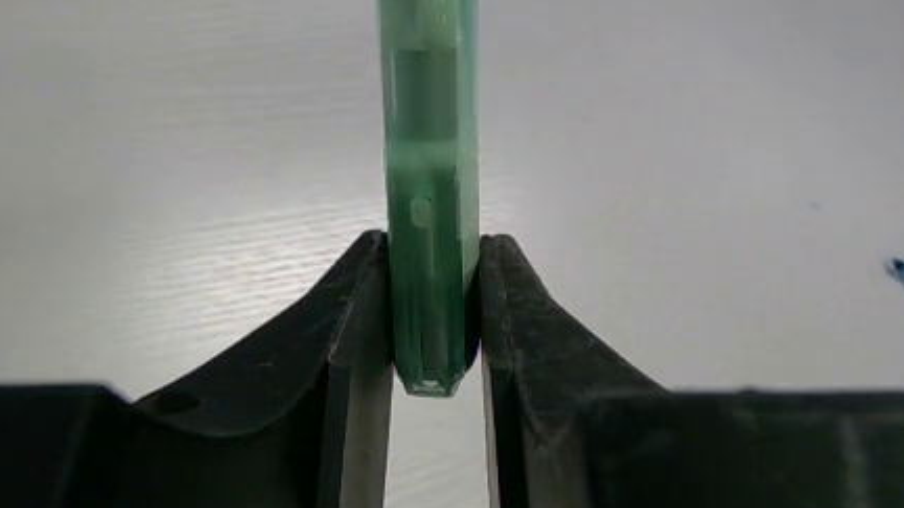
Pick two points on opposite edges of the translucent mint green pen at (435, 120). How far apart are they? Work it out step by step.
Actual size ≈ 1.2 cm
Endpoints: (386, 120), (476, 120)
Apparent size = 476 - 386 = 90 px
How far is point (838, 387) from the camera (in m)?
0.385
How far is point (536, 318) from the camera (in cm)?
10.1
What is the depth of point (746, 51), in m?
0.465
